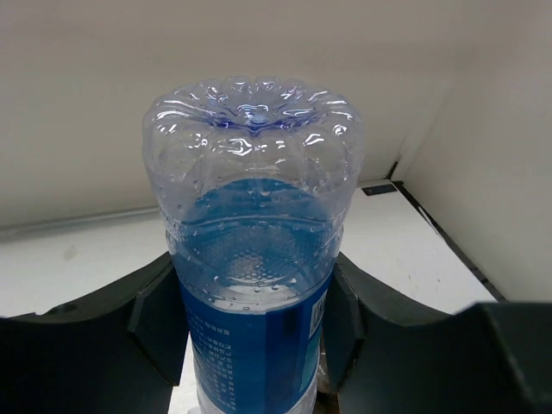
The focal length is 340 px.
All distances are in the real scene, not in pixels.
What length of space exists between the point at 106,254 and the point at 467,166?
0.859 metres

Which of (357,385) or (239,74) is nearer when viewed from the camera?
(357,385)

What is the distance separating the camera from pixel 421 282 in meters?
0.741

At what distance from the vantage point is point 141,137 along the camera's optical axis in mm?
639

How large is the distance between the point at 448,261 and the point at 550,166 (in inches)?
11.17

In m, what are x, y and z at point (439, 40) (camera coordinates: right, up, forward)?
(0.367, 0.368, 0.724)

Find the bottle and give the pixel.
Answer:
(255, 259)

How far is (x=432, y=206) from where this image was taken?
3.173ft

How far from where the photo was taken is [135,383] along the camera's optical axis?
7.9 cm

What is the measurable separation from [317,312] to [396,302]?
3.7cm

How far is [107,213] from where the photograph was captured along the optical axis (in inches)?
28.91

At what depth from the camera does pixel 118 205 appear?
736mm

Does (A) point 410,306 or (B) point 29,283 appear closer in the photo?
(A) point 410,306

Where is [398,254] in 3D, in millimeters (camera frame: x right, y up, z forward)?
(304, -102, 792)

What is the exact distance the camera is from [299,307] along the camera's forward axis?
0.101m

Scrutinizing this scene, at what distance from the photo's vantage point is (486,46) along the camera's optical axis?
2.449 ft

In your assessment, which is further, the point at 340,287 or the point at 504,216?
the point at 504,216

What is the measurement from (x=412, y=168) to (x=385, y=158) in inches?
4.46
